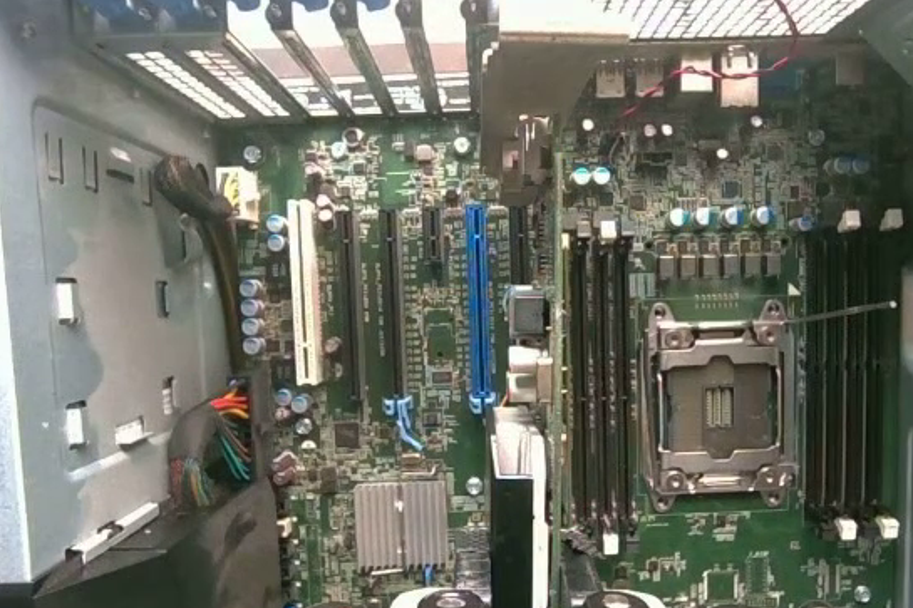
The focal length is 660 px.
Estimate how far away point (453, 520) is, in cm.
32.7
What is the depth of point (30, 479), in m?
0.18
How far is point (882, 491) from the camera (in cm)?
32.5
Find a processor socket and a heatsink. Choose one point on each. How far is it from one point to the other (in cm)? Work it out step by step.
Processor socket: at (719, 406), depth ≈ 32.3 cm
Heatsink: at (401, 525), depth ≈ 32.3 cm
Gap across the image ≈ 16.7 cm
Depth gap = 32.3 - 32.3 = 0.0 cm
Total distance = √(gap across the image² + depth gap²) = √(16.7² + 0.0²) = 16.7 cm
